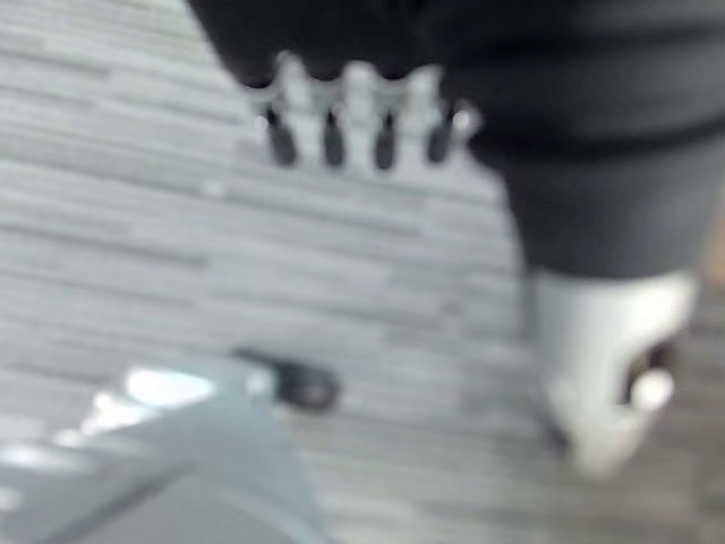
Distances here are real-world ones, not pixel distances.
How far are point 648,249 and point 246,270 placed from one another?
52.7 cm

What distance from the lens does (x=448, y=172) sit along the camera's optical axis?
0.60 metres

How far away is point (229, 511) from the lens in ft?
0.37

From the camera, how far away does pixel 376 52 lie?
0.252 feet

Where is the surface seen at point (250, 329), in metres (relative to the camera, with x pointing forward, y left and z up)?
(0.556, 0.189, -0.056)

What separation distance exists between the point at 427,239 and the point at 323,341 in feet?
0.78

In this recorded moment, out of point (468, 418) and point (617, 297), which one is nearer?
point (617, 297)

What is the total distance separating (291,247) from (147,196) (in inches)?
9.40

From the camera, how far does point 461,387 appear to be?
1.934 feet

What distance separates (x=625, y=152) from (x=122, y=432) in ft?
0.61

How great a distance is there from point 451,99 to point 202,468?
14.4cm

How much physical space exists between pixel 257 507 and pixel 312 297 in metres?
0.44

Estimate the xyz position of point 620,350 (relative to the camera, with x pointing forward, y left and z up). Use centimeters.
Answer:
(14.1, -9.9, -2.3)

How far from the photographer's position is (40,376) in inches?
21.45

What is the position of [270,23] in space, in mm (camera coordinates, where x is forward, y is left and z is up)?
(70, 20, 54)

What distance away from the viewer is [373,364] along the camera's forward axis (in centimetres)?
56.9

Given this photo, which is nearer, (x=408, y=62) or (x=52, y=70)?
(x=408, y=62)

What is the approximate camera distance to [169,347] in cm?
55.1

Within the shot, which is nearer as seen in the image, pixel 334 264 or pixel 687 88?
pixel 687 88

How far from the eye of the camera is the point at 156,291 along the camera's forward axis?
1.793ft

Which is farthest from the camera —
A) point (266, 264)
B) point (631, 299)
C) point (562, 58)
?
point (266, 264)

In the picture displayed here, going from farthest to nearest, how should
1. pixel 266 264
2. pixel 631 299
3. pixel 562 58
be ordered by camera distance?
1. pixel 266 264
2. pixel 631 299
3. pixel 562 58

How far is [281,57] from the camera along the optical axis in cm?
8.0
